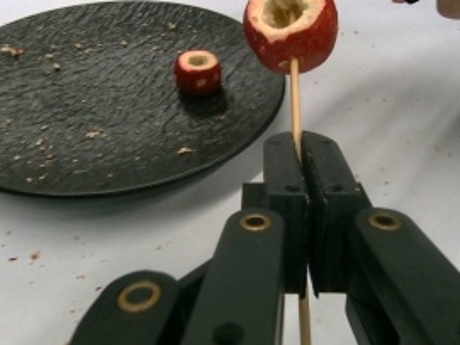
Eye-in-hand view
<question>Width of the loose fruit greater than 0.01 meters? (Y/N)</question>
<answer>Y</answer>
<question>Estimate depth: the loose fruit. Use m. A rough figure will do.</question>
<answer>0.23 meters</answer>
